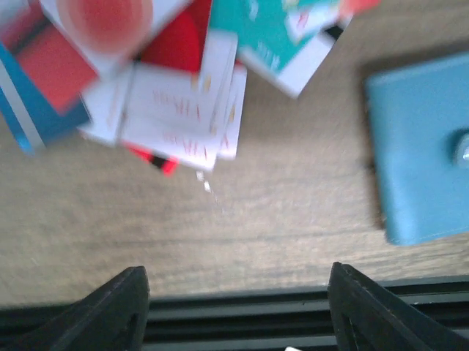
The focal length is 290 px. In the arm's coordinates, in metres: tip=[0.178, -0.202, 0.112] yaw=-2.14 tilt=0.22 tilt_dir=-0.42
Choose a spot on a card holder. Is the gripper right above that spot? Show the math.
Card holder: pixel (421, 150)
Spot straight below the gripper: (244, 196)
Error right in the image ~ 0.104 m
Error up in the image ~ 0.034 m
Image right, in the arm's axes = (cos(yaw), sin(yaw)) = (cos(-2.14), sin(-2.14)) = (-0.539, -0.842)
Image up, in the arm's axes = (-sin(yaw), cos(yaw)) = (0.842, -0.539)
Move = error right * image right + error up * image up = 0.104 * (-0.539, -0.842) + 0.034 * (0.842, -0.539) = (-0.027, -0.106) m
Goal = tip + move = (0.178, -0.202) + (-0.027, -0.106) = (0.151, -0.308) m
Distance to move = sqrt((-0.027)**2 + (-0.106)**2) = 0.109 m
Lined up (within 0.02 m)? 0.109 >= 0.02, so no
